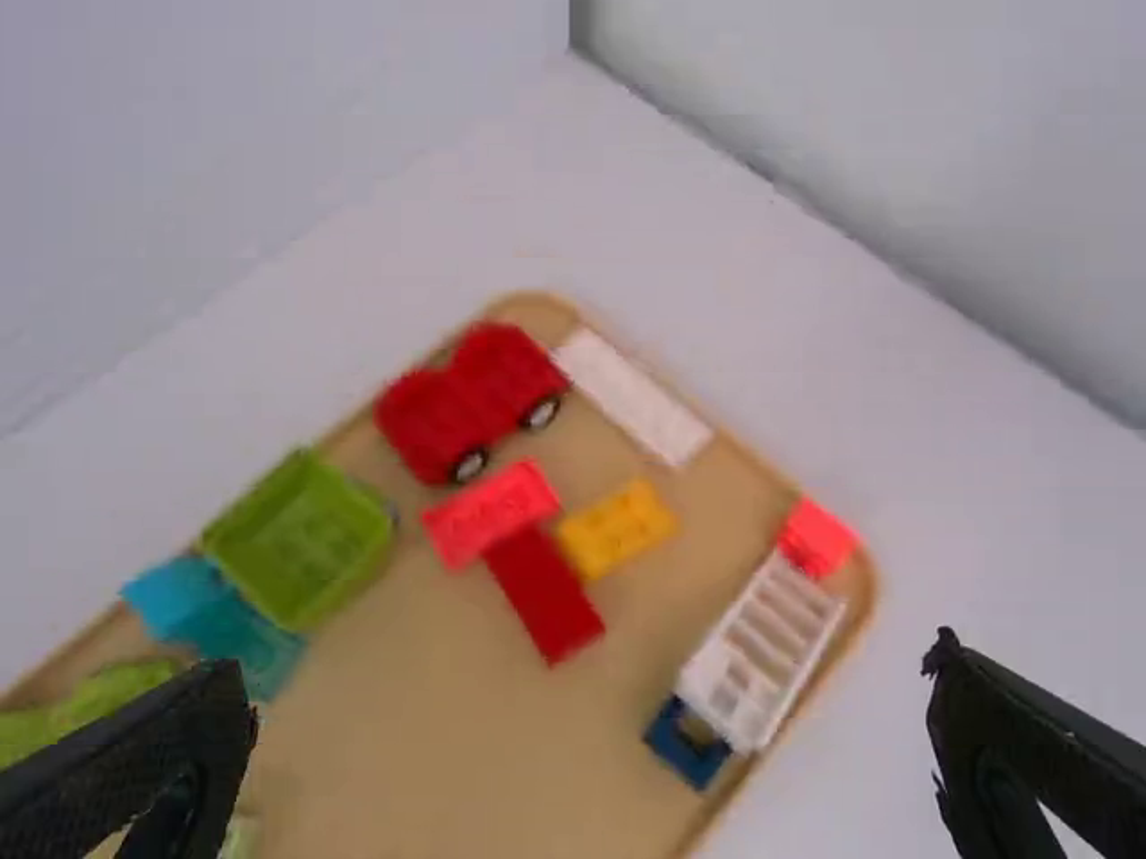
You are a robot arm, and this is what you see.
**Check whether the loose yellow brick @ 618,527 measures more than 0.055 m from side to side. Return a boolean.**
False

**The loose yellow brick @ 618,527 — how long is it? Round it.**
It's 0.05 m long.

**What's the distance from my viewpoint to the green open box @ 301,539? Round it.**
Maybe 0.34 m.

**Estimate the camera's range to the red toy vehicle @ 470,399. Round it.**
0.37 m, roughly.

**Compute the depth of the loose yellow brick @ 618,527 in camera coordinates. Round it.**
The loose yellow brick @ 618,527 sits about 0.35 m away.

